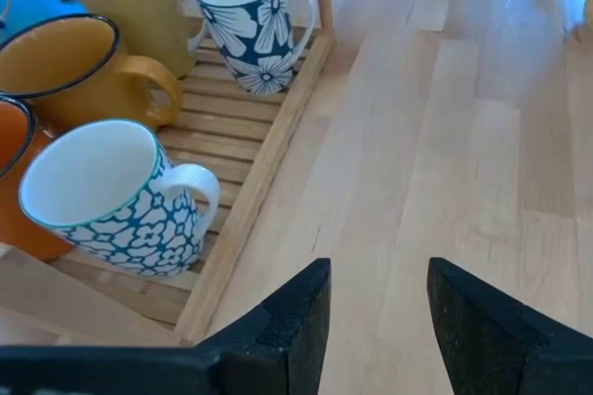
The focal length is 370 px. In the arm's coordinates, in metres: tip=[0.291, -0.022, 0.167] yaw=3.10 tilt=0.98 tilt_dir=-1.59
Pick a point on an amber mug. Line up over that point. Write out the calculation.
Amber mug: pixel (62, 66)
Going straight down, the gripper lands at: (367, 385)
Error right in the picture ≈ -0.279 m
Error up in the picture ≈ 0.260 m
Picture right, in the arm's axes = (cos(yaw), sin(yaw)) = (cos(3.10), sin(3.10)) = (-0.999, 0.042)
Picture up, in the arm's axes = (-sin(yaw), cos(yaw)) = (-0.042, -0.999)
Move = error right × picture right + error up × picture up = -0.279 × (-0.999, 0.042) + 0.260 × (-0.042, -0.999) = (0.268, -0.271) m
Goal = tip + move = (0.291, -0.022) + (0.268, -0.271) = (0.559, -0.293) m
Distance to move = √(0.268² + (-0.271)²) = 0.381 m
Lined up before moving (within 0.02 m)? 0.381 ≥ 0.02, so no
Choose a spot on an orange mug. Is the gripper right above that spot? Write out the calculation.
Orange mug: pixel (14, 121)
Going straight down, the gripper lands at: (367, 385)
Error right in the picture ≈ -0.264 m
Error up in the picture ≈ 0.167 m
Picture right, in the arm's axes = (cos(yaw), sin(yaw)) = (cos(3.10), sin(3.10)) = (-0.999, 0.042)
Picture up, in the arm's axes = (-sin(yaw), cos(yaw)) = (-0.042, -0.999)
Move = error right × picture right + error up × picture up = -0.264 × (-0.999, 0.042) + 0.167 × (-0.042, -0.999) = (0.257, -0.178) m
Goal = tip + move = (0.291, -0.022) + (0.257, -0.178) = (0.548, -0.200) m
Distance to move = √(0.257² + (-0.178)²) = 0.313 m
Lined up (within 0.02 m)? 0.313 ≥ 0.02, so no
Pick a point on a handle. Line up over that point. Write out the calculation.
Handle: pixel (141, 66)
Going straight down, the gripper lands at: (367, 385)
Error right in the picture ≈ -0.191 m
Error up in the picture ≈ 0.239 m
Picture right, in the arm's axes = (cos(yaw), sin(yaw)) = (cos(3.10), sin(3.10)) = (-0.999, 0.042)
Picture up, in the arm's axes = (-sin(yaw), cos(yaw)) = (-0.042, -0.999)
Move = error right × picture right + error up × picture up = -0.191 × (-0.999, 0.042) + 0.239 × (-0.042, -0.999) = (0.181, -0.247) m
Goal = tip + move = (0.291, -0.022) + (0.181, -0.247) = (0.472, -0.269) m
Distance to move = √(0.181² + (-0.247)²) = 0.306 m
Lined up before moving (within 0.02 m)? 0.306 ≥ 0.02, so no
